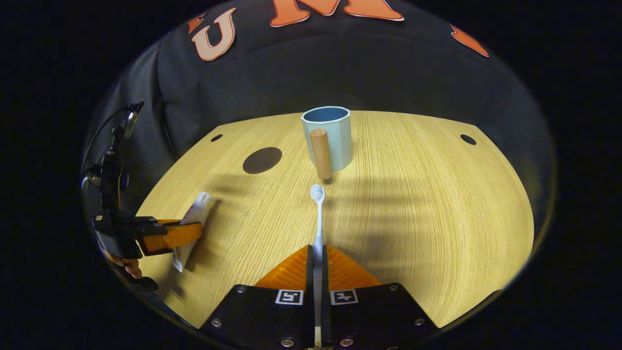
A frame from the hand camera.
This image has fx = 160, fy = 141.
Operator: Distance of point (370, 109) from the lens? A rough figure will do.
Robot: roughly 18 in
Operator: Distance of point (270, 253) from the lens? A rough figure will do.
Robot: roughly 8 in
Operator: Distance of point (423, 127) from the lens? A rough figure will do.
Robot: roughly 14 in
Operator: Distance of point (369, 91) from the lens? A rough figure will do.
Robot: roughly 16 in
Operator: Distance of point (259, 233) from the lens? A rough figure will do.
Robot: roughly 9 in
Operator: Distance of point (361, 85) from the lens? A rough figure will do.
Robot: roughly 15 in
